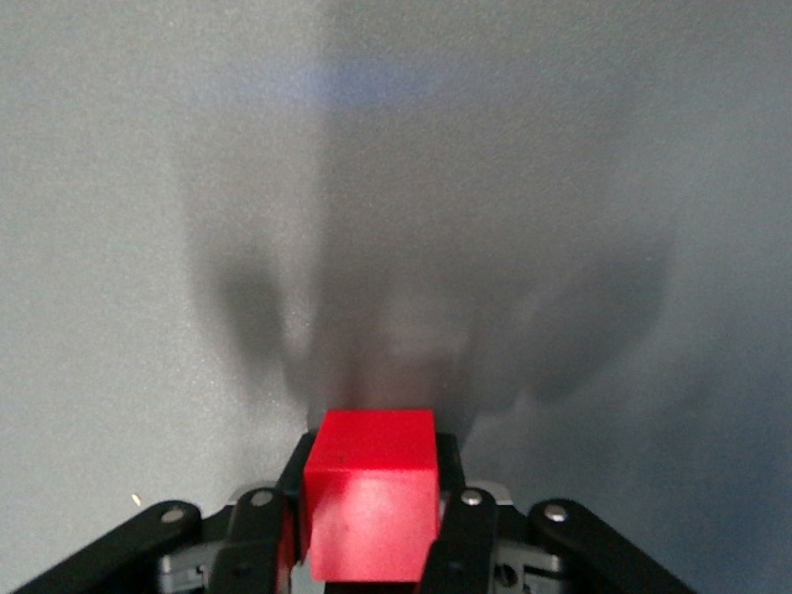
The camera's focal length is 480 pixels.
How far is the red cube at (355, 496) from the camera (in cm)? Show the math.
True size ~ 3.3 cm
Edge pixels: (303, 496), (439, 496)
Size in pixels = 439 - 303 = 136 px
Depth = focal length * true size / size in pixels = 480 * 3.3 / 136 = 11.6 cm
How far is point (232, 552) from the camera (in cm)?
9.0
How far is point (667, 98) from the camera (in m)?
0.126
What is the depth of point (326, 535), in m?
0.117
